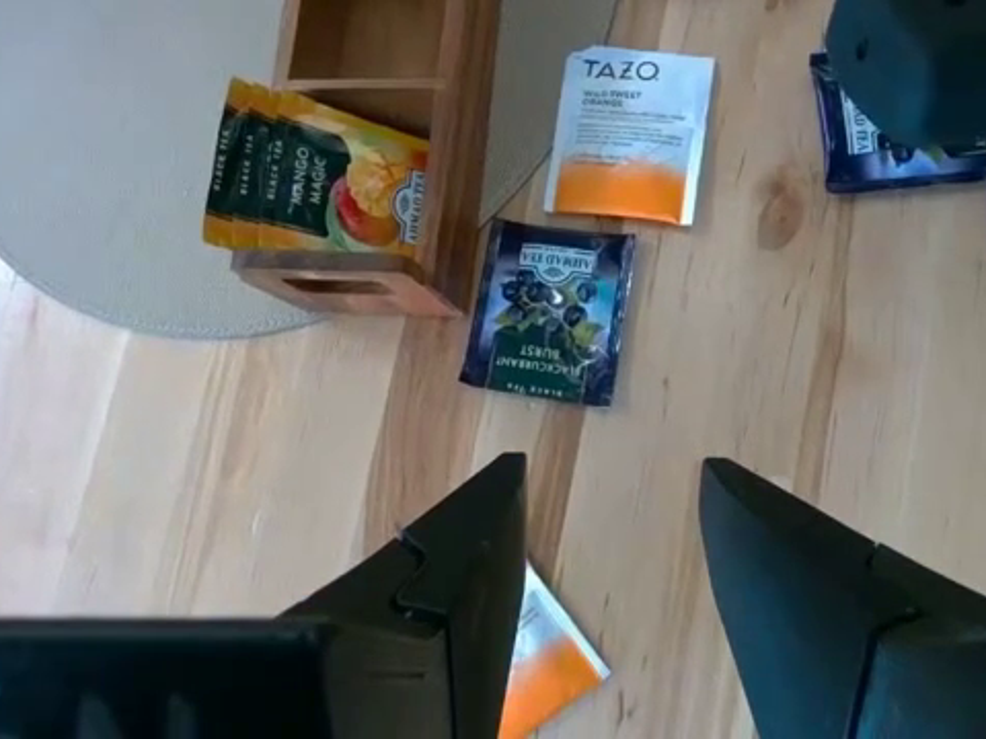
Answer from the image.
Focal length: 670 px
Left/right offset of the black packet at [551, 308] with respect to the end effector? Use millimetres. 17 mm left to line up with the black packet at [551, 308].
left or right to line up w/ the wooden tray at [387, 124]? left
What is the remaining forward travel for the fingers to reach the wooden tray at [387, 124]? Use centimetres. That'd be 19.7 cm.
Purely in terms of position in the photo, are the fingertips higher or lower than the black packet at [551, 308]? The fingertips are lower in the photo.
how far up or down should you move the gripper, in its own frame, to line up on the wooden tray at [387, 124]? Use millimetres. The gripper's vertical error to the wooden tray at [387, 124], expressed in its own frame, is 60 mm up.
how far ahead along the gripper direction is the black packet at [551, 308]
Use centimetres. Approximately 18.7 cm.
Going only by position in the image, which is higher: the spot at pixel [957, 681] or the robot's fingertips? In the image, the robot's fingertips appear higher than the spot at pixel [957, 681].
